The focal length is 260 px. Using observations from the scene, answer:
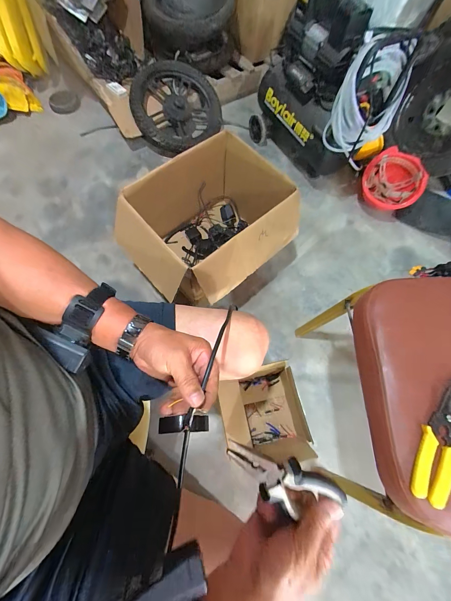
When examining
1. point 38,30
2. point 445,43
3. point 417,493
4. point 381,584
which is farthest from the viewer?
point 38,30

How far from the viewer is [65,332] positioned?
311 mm

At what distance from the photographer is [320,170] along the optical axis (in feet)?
3.363

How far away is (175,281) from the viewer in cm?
68.4

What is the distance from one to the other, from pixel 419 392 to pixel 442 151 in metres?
1.103

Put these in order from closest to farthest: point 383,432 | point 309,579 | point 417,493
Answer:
point 309,579 → point 417,493 → point 383,432

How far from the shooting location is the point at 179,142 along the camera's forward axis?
1161 millimetres

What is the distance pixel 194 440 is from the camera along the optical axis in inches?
29.54

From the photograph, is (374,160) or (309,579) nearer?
(309,579)

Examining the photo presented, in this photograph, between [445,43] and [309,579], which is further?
[445,43]

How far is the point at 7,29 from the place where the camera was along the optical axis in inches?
40.13

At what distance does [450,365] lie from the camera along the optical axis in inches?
15.75

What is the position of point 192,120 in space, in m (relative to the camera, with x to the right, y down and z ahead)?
(-0.146, -0.803, 1.163)

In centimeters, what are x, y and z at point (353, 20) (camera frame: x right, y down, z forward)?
(35.6, -77.8, 72.2)

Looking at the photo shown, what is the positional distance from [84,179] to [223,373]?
1103 mm

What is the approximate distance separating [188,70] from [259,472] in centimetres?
140.3

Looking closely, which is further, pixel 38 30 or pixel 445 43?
pixel 38 30

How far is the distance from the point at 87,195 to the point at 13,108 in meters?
0.581

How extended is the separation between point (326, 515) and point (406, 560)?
2.222ft

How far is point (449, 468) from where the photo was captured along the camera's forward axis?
0.345 meters

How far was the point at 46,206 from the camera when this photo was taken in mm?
1012

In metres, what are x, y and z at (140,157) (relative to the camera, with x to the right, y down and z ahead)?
(-0.382, -0.640, 1.163)

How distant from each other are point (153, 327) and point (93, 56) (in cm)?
145.2
